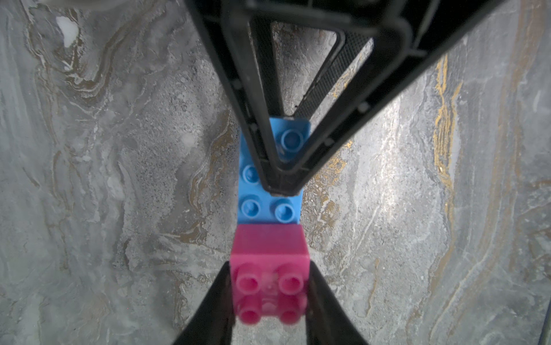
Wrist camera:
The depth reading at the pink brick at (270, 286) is 3.1 inches.
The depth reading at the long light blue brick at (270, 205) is 3.7 inches.
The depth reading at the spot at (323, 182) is 6.6 inches.
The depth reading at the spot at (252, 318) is 3.2 inches.
